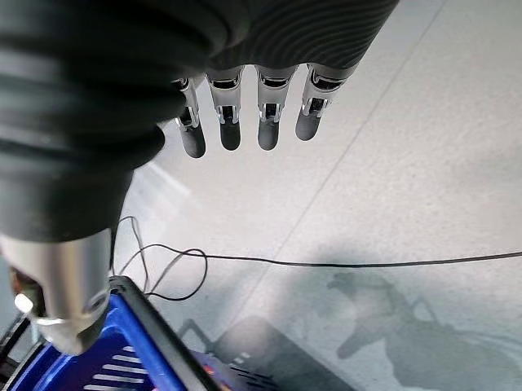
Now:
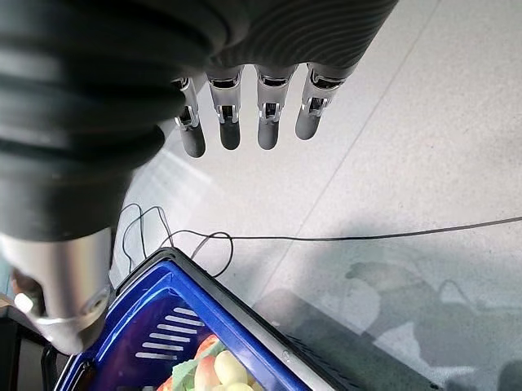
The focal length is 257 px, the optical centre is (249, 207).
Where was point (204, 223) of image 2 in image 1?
[179, 238]
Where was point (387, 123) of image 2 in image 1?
[370, 148]
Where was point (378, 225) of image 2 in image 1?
[357, 253]
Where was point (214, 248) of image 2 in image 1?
[187, 267]
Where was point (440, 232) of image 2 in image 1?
[420, 265]
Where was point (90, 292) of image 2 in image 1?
on the gripper
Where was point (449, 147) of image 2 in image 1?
[430, 177]
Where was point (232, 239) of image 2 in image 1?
[206, 257]
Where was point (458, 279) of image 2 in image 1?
[437, 317]
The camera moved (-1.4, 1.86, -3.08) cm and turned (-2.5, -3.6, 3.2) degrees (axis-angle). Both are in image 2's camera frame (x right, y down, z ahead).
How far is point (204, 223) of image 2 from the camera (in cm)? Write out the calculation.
In image 1: (179, 238)
Lens distortion: small
With the camera's turn undone = (179, 238) rotated by (2.5, 3.6, -3.2) degrees = (198, 230)
Parallax in y = 230 - 223 = 7 px, too small to triangulate
Estimated depth ≈ 81.6 cm
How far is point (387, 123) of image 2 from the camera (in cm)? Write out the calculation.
In image 1: (370, 148)
Lens distortion: small
With the camera's turn undone = (370, 148) rotated by (2.5, 3.6, -3.2) degrees = (388, 126)
Parallax in y = 126 - 123 = 3 px, too small to triangulate
Estimated depth ≈ 60.6 cm
